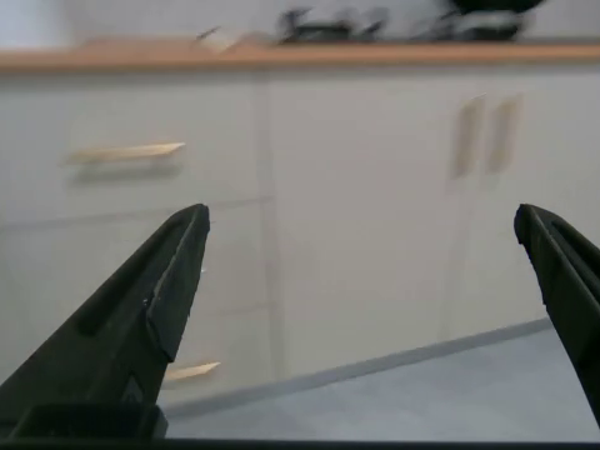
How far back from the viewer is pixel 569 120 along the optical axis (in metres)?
0.838

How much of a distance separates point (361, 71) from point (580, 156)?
0.598 metres

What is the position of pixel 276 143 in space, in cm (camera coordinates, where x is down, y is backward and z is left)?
(-14.2, -71.2, 3.9)

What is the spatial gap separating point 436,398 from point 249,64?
2.927ft

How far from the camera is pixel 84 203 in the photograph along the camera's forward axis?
2.209 ft

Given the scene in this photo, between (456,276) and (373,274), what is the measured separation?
0.790 ft

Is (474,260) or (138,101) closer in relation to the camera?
(138,101)

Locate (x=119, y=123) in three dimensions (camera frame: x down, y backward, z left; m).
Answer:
(-0.153, -0.633, 0.269)

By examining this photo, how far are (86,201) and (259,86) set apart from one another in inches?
12.94

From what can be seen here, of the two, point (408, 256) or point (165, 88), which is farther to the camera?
point (408, 256)

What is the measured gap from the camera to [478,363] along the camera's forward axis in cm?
109.8

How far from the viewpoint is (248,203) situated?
75.0 centimetres

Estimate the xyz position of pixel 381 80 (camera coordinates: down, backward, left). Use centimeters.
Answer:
(-25.2, -70.1, -14.2)

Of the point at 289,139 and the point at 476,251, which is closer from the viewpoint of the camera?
the point at 289,139

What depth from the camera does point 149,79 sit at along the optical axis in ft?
2.008

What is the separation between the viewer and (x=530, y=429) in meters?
0.931

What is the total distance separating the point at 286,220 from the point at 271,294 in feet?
0.571

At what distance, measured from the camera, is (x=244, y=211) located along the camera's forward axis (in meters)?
0.757

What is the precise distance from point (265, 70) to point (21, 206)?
16.73 inches

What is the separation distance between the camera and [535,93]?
78.3 cm

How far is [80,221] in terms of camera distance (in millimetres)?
686
